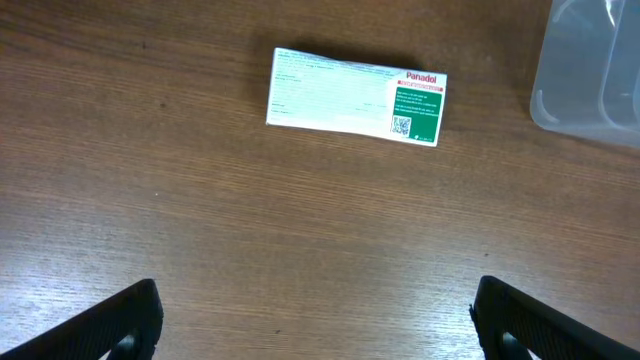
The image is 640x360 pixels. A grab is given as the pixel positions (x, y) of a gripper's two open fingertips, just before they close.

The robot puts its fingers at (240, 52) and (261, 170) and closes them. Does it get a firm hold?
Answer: No

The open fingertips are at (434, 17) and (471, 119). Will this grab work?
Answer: No

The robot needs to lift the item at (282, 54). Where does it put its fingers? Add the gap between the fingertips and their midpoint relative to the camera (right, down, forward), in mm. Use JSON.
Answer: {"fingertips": [[347, 149], [359, 56]], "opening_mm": 69, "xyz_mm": [24, -58, 243]}

